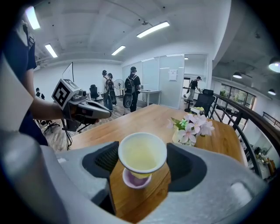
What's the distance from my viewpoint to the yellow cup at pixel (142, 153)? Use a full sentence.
The distance from the camera to the yellow cup at pixel (142, 153) is 0.09 metres.

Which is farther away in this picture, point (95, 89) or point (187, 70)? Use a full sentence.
Checking point (95, 89) against point (187, 70), the farther from the camera turns out to be point (95, 89).

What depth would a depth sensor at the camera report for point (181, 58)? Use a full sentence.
The camera is separated from point (181, 58) by 2.03 metres.

